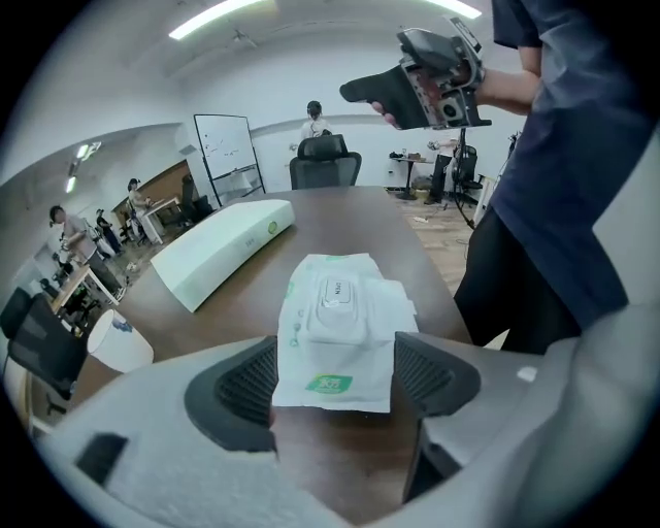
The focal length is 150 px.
> In this photo, does the point at (309, 166) lie less than 51 cm from the point the shot was taken from?
no
> At what distance from the camera does the point at (382, 223) appear? (in cm)
~40.1 cm
> How far is the point at (395, 180) from me, looking through this camera? (in cm)
~296.2 cm
> Which one is more in the foreground, the point at (353, 338) or the point at (409, 141)?
the point at (353, 338)
> How far does the point at (438, 139) sit from the point at (382, 223)? (in cm)
~361.1 cm
